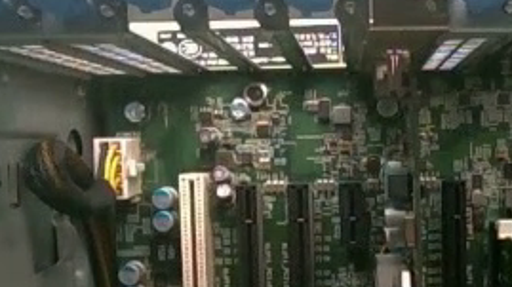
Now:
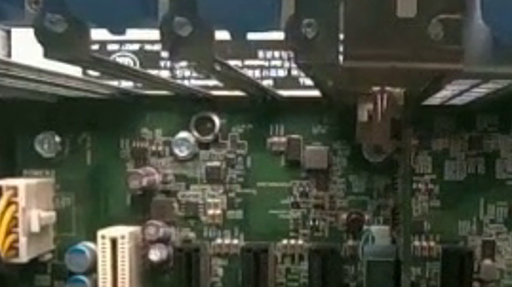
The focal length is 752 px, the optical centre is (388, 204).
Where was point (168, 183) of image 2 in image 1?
[228, 139]
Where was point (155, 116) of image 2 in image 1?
[216, 87]
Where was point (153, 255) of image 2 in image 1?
[220, 193]
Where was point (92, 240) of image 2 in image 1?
[172, 184]
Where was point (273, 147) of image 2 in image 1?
[308, 108]
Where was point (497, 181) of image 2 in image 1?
[482, 128]
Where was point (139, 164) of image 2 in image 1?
[205, 125]
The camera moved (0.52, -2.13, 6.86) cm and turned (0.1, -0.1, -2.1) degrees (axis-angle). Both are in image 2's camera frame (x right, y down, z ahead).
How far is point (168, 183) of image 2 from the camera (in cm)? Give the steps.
Same point in image 1: (228, 139)
Lens distortion: small
Corrected for the turn = (228, 139) rotated by (-0.1, 0.1, 2.1) degrees = (232, 135)
Shift in x = 232 - 168 = 64 px
Pixels from centre = 232 - 388 = -156 px
Depth = (focal length * move right - pixels from centre * move ahead) / shift = (752 * 0.52 - (-156) * 6.86) / 64 = (391.04 - (-1070.16)) / 64 = 1461.2 / 64 = 22.8 cm
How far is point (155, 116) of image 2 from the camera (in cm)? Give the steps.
Same point in image 1: (216, 87)
Lens distortion: small
Corrected for the turn = (216, 87) rotated by (-0.1, 0.1, 2.1) degrees = (222, 82)
Shift in x = 222 - 155 = 67 px
Pixels from centre = 222 - 388 = -166 px
Depth = (focal length * move right - pixels from centre * move ahead) / shift = (752 * 0.52 - (-166) * 6.86) / 67 = (391.04 - (-1138.76)) / 67 = 1529.8 / 67 = 22.8 cm
